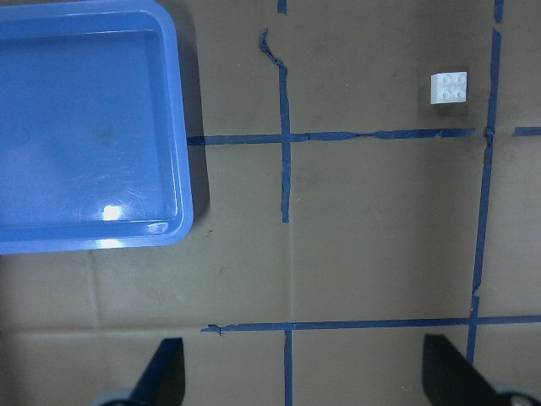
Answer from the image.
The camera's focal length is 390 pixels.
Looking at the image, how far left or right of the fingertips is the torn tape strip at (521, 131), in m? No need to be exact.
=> 0.28 right
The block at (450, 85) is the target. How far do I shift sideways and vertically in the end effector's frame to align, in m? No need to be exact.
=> 0.18 right and 0.16 up
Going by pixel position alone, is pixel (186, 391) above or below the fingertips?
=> below
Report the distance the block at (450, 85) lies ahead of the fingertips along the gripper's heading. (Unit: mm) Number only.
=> 285
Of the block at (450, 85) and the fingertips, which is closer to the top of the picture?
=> the block at (450, 85)
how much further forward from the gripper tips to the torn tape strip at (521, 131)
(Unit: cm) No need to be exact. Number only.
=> 31
